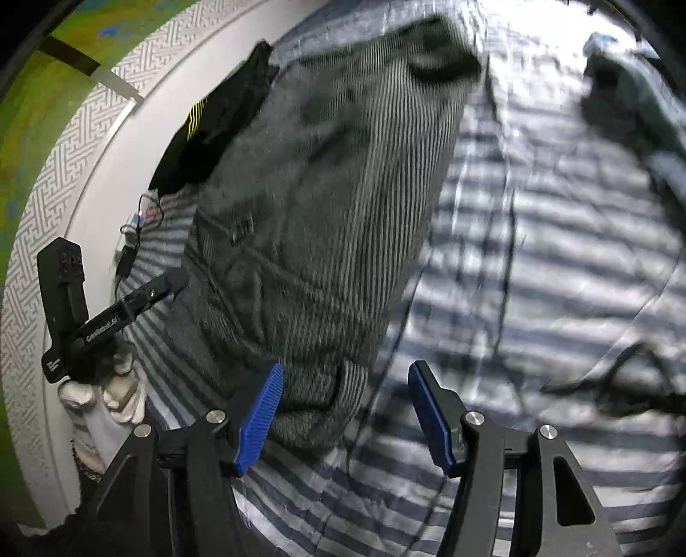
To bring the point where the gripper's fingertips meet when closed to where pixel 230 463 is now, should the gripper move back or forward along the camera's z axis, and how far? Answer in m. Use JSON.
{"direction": "back", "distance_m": 0.075}

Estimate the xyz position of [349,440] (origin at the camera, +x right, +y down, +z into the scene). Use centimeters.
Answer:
(0.3, 8.7, 13.8)

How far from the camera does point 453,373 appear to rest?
121 mm

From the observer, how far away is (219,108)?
0.32 m

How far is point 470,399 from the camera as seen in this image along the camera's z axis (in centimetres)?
11.3

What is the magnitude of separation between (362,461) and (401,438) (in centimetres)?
2.8

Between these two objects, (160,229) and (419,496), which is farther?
(160,229)

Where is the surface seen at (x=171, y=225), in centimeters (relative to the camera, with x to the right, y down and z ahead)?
(-29.6, -11.3, 37.6)

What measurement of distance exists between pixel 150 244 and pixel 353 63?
47.9 cm

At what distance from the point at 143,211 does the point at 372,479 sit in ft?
2.44

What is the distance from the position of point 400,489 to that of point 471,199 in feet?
0.57

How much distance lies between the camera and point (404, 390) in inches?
5.15

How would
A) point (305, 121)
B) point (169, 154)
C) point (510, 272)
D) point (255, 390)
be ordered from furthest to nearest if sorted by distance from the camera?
point (169, 154) > point (305, 121) > point (510, 272) > point (255, 390)

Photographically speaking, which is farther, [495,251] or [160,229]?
[160,229]

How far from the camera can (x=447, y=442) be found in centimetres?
6.3

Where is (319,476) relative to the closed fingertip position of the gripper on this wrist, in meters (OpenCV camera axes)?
(-0.016, 0.082, 0.010)

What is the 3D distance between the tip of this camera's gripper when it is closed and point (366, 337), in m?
0.02

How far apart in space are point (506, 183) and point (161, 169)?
525mm

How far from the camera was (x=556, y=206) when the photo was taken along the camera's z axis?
112mm

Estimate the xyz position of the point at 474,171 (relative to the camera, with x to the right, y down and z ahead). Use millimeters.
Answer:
(85, -77, 143)

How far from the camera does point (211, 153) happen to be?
0.32 metres

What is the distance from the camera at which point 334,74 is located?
0.753 feet

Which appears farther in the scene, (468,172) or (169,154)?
(169,154)

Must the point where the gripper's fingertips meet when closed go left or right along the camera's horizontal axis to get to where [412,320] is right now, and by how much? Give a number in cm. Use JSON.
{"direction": "right", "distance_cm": 3.6}

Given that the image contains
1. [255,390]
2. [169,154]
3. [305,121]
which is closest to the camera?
[255,390]

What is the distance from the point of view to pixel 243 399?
8.1 centimetres

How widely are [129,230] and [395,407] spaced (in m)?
0.71
